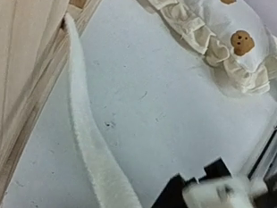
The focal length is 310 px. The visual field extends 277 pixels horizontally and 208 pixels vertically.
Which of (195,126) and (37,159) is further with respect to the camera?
(195,126)

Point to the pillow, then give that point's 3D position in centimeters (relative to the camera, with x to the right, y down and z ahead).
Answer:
(212,24), at (10.0, -11.1, 40.4)

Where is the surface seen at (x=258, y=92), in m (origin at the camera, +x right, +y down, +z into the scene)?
(0.162, -0.017, 0.393)

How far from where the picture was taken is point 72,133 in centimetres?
27.0

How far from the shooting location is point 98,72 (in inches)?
12.80

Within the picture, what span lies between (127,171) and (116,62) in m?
0.131

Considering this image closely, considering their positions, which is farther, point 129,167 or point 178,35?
point 178,35

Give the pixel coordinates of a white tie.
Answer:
[111, 205]

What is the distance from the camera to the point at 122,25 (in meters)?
0.388

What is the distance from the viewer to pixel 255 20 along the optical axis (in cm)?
42.0

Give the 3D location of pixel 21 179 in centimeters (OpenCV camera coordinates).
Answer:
(-9.4, 5.9, 22.6)

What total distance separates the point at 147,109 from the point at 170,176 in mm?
76

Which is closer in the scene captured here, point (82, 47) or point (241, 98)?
point (82, 47)

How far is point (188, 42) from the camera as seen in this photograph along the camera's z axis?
15.90 inches

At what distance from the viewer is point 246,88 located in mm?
383

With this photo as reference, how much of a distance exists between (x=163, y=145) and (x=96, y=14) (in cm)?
19.1

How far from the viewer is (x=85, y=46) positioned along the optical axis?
0.339 meters

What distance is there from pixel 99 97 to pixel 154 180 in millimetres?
98

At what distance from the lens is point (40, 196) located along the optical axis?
22.6 cm
